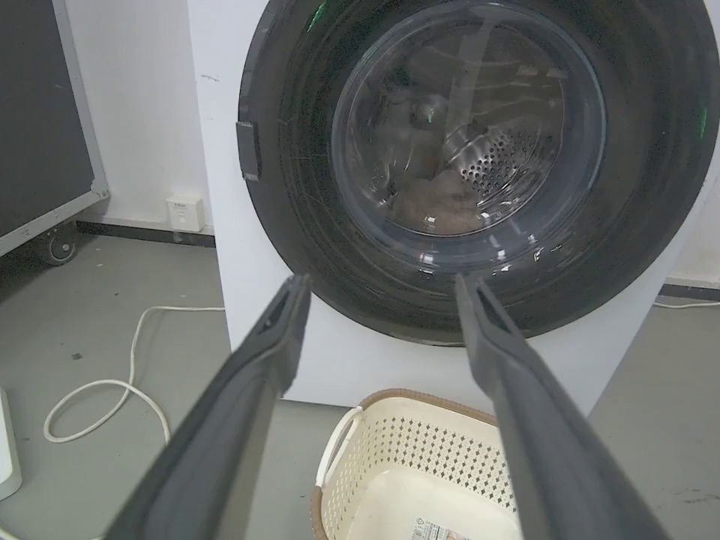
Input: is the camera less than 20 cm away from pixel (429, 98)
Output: Nope.
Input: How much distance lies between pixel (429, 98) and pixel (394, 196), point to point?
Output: 13 cm.
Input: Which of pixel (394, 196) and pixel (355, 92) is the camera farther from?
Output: Pixel (394, 196).
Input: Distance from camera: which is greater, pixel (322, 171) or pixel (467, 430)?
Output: Pixel (467, 430).
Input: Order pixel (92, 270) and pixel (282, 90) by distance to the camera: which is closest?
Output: Pixel (282, 90).
